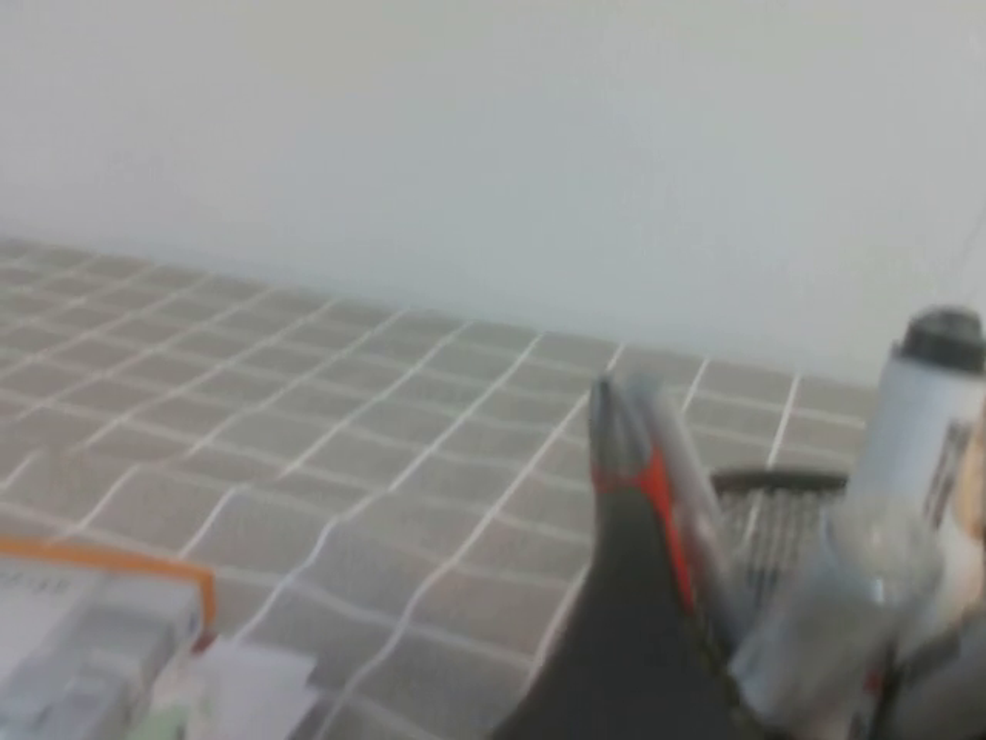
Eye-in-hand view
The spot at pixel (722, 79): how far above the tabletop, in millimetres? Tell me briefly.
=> Its height is 154 mm.
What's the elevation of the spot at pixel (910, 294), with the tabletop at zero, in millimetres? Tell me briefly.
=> Its height is 53 mm.
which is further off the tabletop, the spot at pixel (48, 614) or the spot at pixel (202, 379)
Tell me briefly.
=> The spot at pixel (48, 614) is higher.
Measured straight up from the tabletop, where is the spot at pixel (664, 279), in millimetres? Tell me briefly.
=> It's 43 mm up.
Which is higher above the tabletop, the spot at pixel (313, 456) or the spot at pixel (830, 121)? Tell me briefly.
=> It's the spot at pixel (830, 121).
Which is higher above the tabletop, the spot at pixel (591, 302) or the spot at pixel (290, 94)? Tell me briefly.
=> The spot at pixel (290, 94) is higher.
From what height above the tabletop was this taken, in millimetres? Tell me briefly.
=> It's 211 mm up.
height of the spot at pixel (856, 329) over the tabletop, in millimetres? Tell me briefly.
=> It's 30 mm up.
